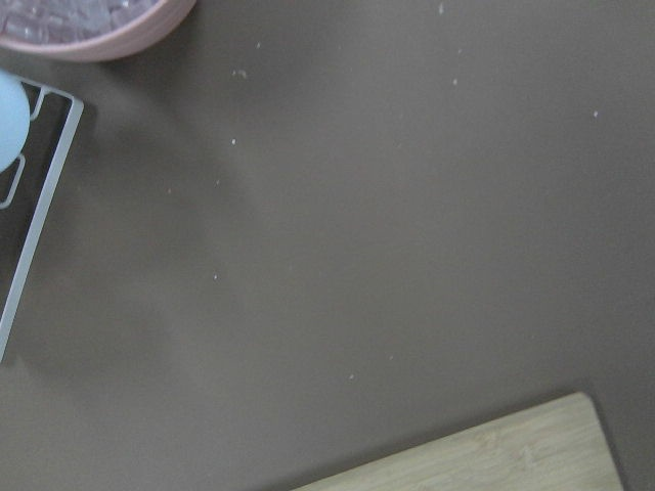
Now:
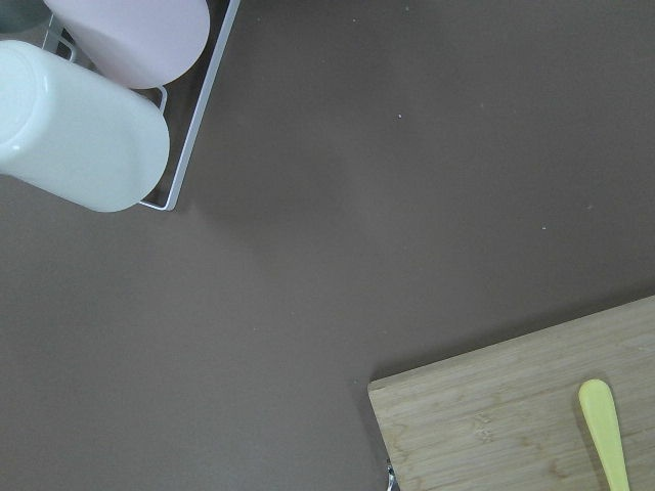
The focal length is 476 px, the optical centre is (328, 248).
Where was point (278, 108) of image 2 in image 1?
[101, 266]
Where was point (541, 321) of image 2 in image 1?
[353, 461]
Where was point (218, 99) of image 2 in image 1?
[42, 257]
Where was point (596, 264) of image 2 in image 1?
[399, 406]
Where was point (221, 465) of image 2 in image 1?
out of view
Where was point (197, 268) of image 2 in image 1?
[25, 420]
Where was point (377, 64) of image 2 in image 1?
[194, 225]
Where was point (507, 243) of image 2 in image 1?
[319, 390]
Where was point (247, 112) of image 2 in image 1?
[70, 269]
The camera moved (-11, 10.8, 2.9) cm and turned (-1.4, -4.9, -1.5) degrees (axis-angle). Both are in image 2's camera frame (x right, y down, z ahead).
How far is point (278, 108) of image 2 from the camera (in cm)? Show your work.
In image 1: (101, 266)
Lens distortion: small
With the camera's turn undone = (101, 266) rotated by (1.4, 4.9, 1.5) degrees = (149, 249)
Shift in y = 249 - 108 = 141 px
Pixels from centre = 249 - 248 = 1 px
Depth = (focal length × move down - pixels from centre × move ahead) / shift = (476 × 10.8 - 1 × 2.9) / 141 = (5140.8 - 2.9) / 141 = 5137.9 / 141 = 36.4 cm
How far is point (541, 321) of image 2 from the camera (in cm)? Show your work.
In image 1: (353, 461)
Lens distortion: small
With the camera's turn undone = (353, 461) rotated by (1.4, 4.9, 1.5) degrees = (388, 450)
Shift in x = 388 - 541 = -153 px
Pixels from centre = 388 - 328 = 60 px
Depth = (focal length × move right - pixels from centre × move ahead) / shift = (476 × (-11) - 60 × 2.9) / (-153) = (-5236 - 174) / (-153) = -5410 / (-153) = 35.4 cm
